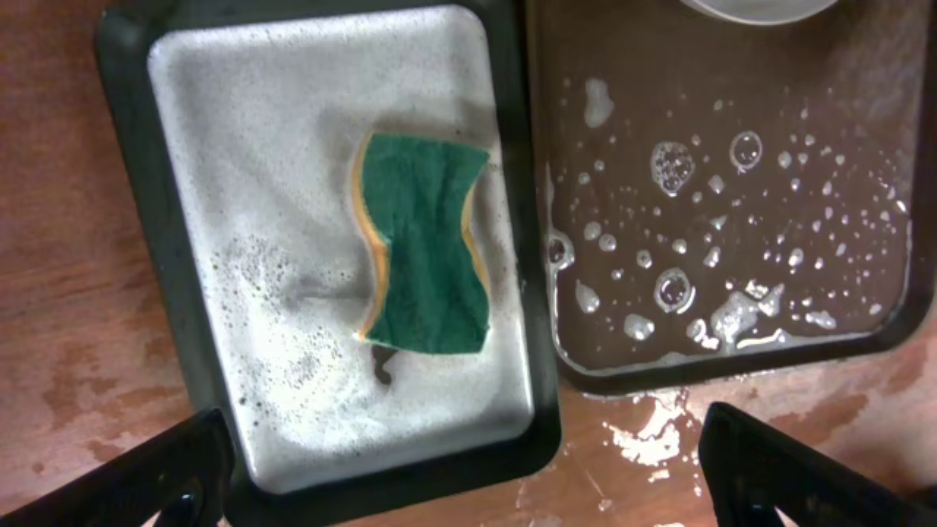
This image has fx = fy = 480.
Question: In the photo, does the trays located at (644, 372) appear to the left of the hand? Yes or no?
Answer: no

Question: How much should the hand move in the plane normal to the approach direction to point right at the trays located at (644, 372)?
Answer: Move 0.118 m right and 0.134 m down.

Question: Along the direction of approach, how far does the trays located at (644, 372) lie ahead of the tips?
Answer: About 0.184 m, forward only.

